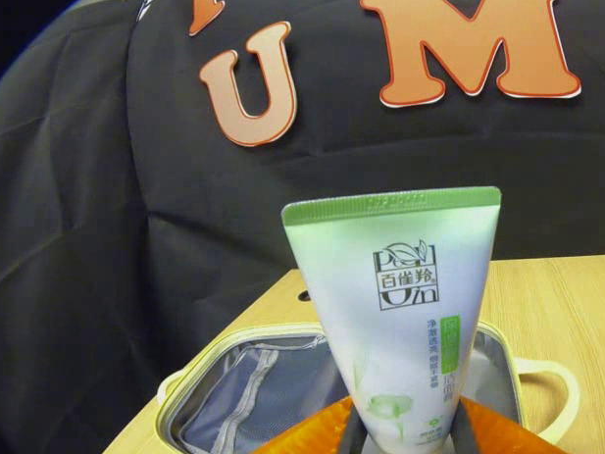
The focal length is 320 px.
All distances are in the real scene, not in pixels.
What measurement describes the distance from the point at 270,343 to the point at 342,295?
47.8 cm

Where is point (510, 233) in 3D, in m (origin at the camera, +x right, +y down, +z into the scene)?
(0.436, 0.007, 0.560)

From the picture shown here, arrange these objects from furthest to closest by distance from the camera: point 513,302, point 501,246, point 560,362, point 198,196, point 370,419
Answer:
point 198,196 → point 501,246 → point 513,302 → point 560,362 → point 370,419

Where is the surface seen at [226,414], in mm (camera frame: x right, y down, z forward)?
(-131, 279, 359)

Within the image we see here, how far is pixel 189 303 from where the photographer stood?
3.231ft

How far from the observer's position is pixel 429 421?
0.293 feet

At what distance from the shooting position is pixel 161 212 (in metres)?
1.005

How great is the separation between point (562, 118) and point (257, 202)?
73.7cm

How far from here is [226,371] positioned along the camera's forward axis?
46.1 centimetres

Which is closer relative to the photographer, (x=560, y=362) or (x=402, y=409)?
(x=402, y=409)

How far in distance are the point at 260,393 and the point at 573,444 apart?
0.411 metres

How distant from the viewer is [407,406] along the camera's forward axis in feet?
0.282

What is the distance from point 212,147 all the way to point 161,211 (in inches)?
13.66

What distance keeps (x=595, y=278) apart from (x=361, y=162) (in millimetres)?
562

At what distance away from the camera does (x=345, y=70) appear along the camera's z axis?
56.1 centimetres

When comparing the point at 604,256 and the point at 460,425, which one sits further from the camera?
the point at 604,256

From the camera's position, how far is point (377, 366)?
0.081 metres

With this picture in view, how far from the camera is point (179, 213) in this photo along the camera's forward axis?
972 mm

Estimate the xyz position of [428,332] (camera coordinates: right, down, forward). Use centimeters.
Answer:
(3.2, 3.2, 7.3)

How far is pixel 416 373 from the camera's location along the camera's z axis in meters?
0.079

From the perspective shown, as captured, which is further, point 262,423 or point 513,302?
point 513,302

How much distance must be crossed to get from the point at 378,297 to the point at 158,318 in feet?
3.609

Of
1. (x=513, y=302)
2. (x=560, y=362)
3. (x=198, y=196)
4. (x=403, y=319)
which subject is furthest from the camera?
(x=198, y=196)
